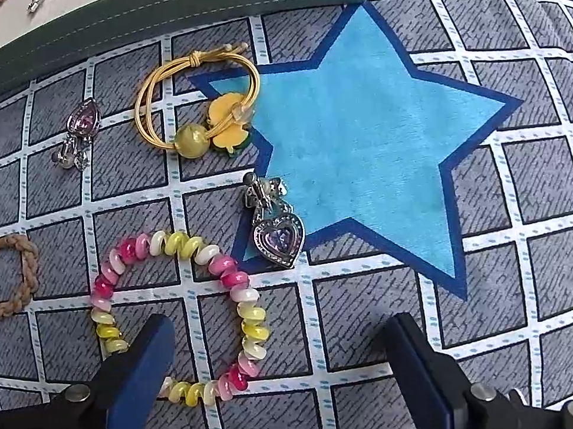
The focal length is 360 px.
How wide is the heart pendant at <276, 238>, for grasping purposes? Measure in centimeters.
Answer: I'd say 2 centimeters.
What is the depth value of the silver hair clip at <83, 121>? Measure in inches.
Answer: Its depth is about 6 inches.
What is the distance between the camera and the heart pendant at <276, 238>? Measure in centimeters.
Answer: It's about 13 centimeters away.
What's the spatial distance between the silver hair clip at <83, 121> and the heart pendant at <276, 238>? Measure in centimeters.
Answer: Estimated: 10 centimeters.
